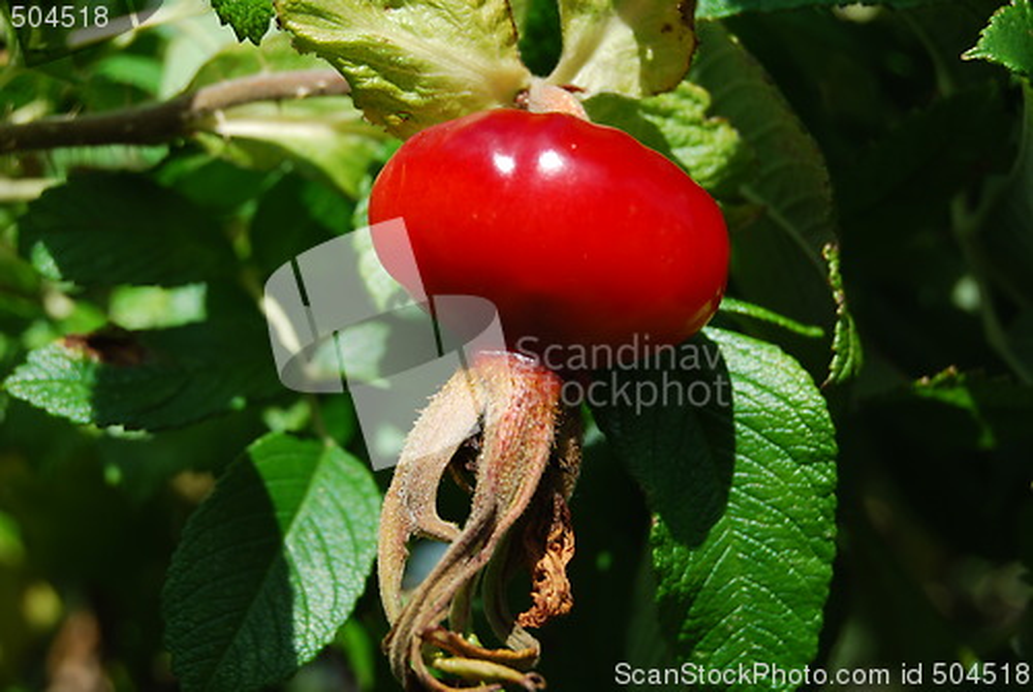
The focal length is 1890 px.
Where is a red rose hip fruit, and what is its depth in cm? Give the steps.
Position in the image: (556, 230)
Edges: (379, 176), (722, 279)
Span in pixels = sqrt((722 - 379)^2 + (279 - 176)^2) = 358 px
True span: about 2.5 cm
Distance = focal length * true span / span in pixels = 1890 * 2.5 / 358 = 13.2 cm
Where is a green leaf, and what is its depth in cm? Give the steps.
Position in the image: (773, 197)
Edges: (715, 23), (819, 374)
Span in pixels = sqrt((819 - 715)^2 + (374 - 23)^2) = 366 px
True span: about 3.2 cm
Distance = focal length * true span / span in pixels = 1890 * 3.2 / 366 = 16.5 cm
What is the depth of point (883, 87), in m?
0.21
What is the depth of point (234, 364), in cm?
16.9
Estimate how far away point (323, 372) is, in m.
0.17
